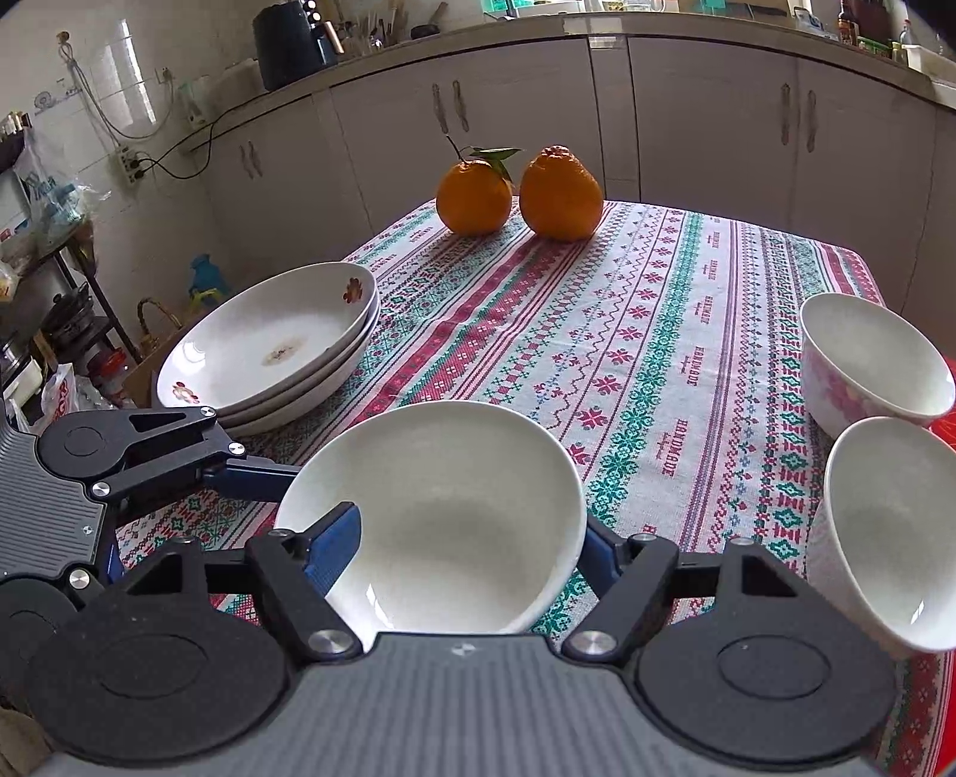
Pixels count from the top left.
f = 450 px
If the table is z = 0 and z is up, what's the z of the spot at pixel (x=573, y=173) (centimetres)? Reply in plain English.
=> It's 7.2cm up.
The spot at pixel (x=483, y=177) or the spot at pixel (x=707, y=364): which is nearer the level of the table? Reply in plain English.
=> It's the spot at pixel (x=707, y=364).
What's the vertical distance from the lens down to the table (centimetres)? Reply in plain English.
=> It's 18.3cm up.
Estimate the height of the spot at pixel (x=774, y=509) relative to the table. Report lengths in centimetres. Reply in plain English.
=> Its height is 0.0cm.
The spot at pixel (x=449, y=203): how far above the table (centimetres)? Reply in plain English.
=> It's 4.2cm up.
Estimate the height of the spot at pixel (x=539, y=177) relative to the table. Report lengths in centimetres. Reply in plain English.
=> Its height is 7.0cm.
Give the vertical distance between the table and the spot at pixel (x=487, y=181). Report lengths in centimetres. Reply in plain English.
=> Its height is 6.1cm.
